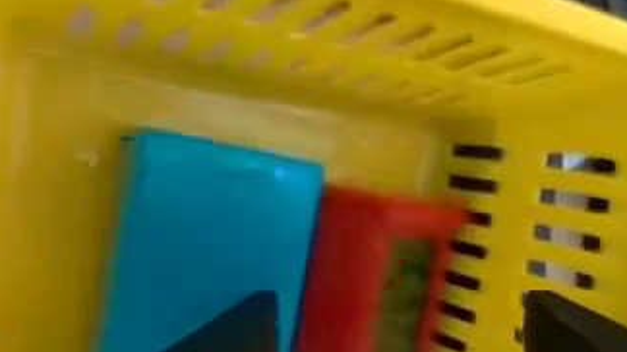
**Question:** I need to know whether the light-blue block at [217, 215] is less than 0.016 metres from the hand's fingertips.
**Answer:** Nope

